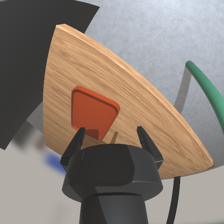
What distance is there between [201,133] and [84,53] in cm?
199.8

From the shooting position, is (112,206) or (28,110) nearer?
(112,206)

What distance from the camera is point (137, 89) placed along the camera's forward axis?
0.607ft

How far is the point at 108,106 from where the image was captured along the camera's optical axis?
0.232 m

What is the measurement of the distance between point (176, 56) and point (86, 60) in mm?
993

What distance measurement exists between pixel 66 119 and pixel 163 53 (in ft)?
3.205

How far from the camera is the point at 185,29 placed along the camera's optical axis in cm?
56.2

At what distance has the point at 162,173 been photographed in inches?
19.16

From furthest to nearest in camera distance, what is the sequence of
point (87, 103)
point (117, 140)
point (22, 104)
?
point (22, 104) → point (117, 140) → point (87, 103)

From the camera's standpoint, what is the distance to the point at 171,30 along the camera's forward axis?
626 mm

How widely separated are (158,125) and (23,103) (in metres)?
0.973

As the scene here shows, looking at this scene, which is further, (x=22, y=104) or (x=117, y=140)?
(x=22, y=104)

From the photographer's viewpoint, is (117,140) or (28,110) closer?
(117,140)

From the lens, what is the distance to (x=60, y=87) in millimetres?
240

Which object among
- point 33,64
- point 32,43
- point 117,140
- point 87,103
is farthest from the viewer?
point 33,64

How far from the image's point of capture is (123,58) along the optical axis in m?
0.973

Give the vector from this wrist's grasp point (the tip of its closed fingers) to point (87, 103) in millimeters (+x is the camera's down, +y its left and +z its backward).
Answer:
(-44, 55, -102)

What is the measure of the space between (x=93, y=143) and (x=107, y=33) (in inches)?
38.37

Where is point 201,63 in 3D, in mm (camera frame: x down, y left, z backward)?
(-483, -886, -703)

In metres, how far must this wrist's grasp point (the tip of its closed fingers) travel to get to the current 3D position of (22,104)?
0.926

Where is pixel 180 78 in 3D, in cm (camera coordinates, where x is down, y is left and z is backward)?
(-35.4, -71.4, -91.2)

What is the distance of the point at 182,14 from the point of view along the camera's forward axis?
0.473 metres

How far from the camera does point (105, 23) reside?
2.472 ft

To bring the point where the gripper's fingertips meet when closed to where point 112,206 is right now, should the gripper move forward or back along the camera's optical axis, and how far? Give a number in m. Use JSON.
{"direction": "back", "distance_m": 0.101}

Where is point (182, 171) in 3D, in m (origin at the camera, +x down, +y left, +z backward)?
(0.309, -0.366, -0.410)

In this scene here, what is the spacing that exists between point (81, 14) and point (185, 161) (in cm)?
111.9

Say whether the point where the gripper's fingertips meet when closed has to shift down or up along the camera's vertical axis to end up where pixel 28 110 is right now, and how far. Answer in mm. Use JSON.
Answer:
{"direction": "up", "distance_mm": 35}
